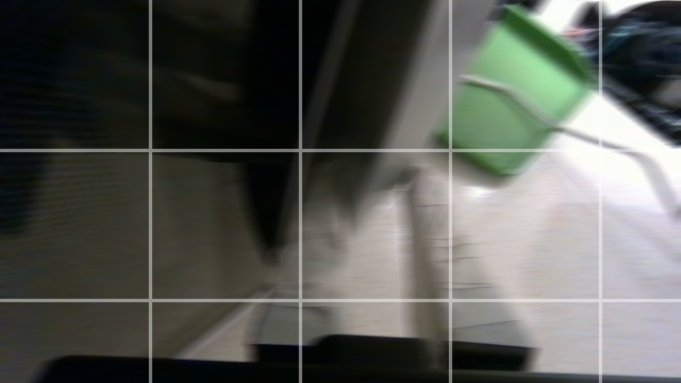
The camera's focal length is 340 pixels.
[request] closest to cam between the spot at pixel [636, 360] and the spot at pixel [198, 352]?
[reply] The spot at pixel [198, 352].
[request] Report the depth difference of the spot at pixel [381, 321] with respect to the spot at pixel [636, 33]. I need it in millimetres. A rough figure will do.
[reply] -519 millimeters.
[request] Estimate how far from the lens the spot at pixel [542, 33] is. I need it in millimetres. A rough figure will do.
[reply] 553 millimeters.
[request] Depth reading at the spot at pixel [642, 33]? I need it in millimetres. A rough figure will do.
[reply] 755 millimeters.
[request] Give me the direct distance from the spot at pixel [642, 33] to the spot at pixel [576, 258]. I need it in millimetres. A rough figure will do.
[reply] 742 millimeters.
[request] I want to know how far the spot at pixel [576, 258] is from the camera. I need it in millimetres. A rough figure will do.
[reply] 332 millimeters.
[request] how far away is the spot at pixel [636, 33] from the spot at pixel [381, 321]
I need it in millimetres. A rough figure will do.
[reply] 933 millimeters.
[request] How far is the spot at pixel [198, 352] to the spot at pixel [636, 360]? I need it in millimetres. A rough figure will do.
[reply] 346 millimeters.
